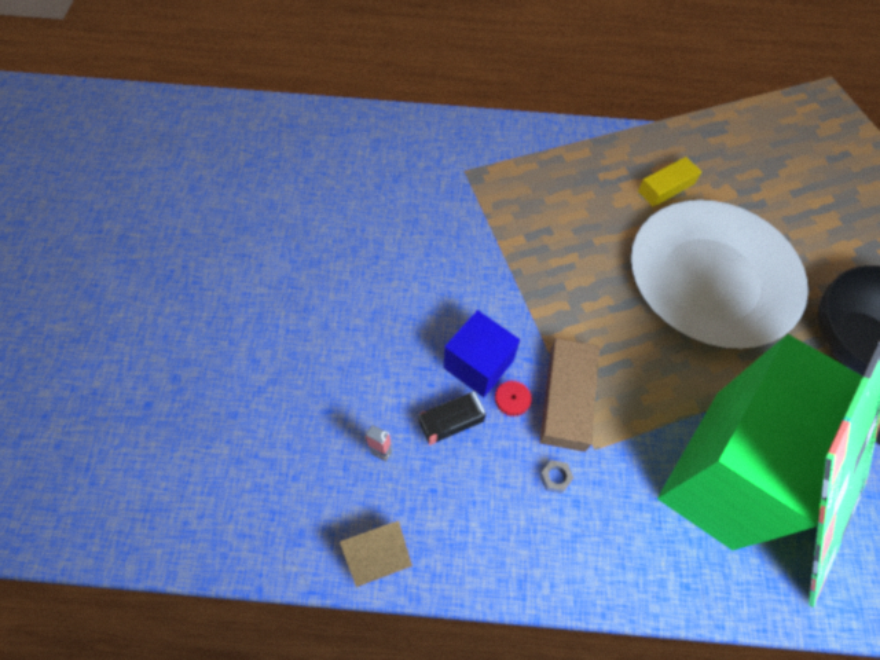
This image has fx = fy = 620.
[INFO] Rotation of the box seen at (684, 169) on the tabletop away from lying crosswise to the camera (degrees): 32 deg
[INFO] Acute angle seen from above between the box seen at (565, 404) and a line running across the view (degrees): 79 deg
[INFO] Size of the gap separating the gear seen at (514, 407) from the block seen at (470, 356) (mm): 5mm
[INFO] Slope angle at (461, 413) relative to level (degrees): 0 deg
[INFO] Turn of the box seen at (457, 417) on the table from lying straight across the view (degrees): 24 deg
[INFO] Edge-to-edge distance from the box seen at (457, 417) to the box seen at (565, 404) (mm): 55mm
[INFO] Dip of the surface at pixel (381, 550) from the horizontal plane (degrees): 49 deg
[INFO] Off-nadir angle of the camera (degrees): 27 deg
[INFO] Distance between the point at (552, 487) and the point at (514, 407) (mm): 82mm
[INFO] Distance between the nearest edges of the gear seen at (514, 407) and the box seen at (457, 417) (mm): 18mm
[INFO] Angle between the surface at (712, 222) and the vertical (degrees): 62 deg
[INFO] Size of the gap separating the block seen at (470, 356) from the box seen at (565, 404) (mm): 35mm
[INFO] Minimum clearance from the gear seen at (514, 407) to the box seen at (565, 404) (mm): 13mm
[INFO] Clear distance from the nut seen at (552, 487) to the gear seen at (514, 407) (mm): 52mm
